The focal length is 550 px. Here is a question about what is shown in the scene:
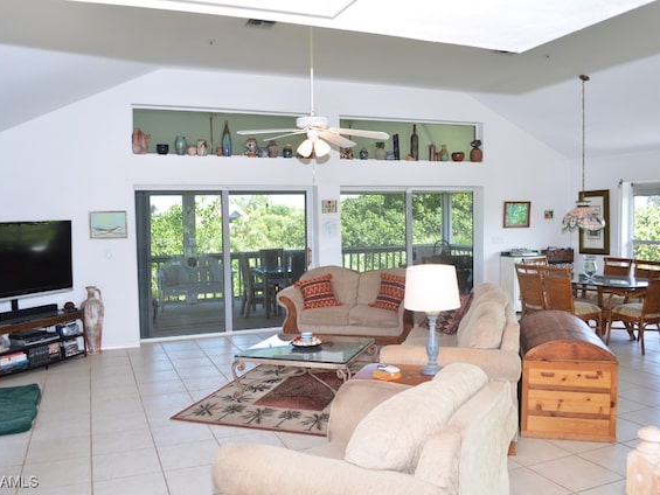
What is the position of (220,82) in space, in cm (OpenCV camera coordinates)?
(-152, -228, 754)

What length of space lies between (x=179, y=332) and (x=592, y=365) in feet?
18.2

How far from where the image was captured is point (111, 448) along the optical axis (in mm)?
4017

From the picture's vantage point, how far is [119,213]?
7124 mm

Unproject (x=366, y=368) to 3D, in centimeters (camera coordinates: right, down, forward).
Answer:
(25, 84, 379)

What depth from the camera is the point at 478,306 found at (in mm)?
4596

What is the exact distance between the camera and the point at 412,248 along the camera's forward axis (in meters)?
8.98

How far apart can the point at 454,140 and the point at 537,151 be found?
159cm

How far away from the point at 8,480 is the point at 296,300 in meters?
3.61

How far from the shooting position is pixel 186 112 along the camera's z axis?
7.58 metres

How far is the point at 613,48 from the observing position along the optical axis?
6098 mm

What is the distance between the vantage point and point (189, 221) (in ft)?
25.2

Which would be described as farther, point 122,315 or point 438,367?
point 122,315

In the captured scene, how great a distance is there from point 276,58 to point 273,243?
2.67 m

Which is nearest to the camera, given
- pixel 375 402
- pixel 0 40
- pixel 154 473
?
pixel 375 402

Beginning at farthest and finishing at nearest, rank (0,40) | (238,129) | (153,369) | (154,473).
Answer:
(238,129) > (153,369) > (0,40) > (154,473)

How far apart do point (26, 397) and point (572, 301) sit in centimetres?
589

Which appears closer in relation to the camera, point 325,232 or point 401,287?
point 401,287

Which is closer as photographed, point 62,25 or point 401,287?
point 62,25

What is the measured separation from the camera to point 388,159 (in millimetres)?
8585

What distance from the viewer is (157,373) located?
6.00m

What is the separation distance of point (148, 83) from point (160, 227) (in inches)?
75.2

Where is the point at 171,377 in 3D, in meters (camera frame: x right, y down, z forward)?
(-1.69, 1.38, 5.81)
